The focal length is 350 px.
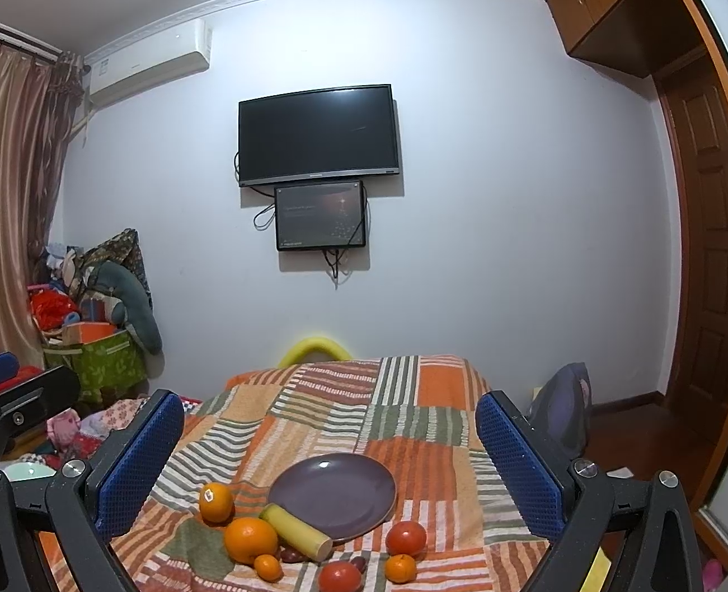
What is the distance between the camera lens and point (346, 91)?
4.532ft

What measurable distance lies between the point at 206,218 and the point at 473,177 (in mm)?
1294

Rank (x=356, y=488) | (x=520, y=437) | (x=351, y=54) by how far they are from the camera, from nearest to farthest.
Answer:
(x=520, y=437)
(x=356, y=488)
(x=351, y=54)

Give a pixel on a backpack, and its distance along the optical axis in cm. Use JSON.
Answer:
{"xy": [563, 409], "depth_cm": 131.4}

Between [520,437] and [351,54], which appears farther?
[351,54]

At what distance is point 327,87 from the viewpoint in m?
1.45

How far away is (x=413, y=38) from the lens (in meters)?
1.39

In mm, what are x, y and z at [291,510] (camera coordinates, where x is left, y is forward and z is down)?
(99, 426, 312)

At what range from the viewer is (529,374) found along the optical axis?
1.58 meters

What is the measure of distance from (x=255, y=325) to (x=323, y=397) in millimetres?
952

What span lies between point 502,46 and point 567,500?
6.613ft

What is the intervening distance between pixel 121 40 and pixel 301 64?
1.34m

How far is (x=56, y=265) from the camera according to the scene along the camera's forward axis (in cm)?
137.7

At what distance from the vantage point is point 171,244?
1.57 m

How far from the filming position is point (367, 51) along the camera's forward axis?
141.4cm

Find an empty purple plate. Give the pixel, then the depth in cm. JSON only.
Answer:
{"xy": [334, 493], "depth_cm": 46.7}

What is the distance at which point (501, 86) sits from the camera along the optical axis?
140.9cm

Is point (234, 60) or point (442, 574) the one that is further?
point (234, 60)

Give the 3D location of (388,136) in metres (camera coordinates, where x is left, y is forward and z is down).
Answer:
(-0.117, 1.404, -0.694)
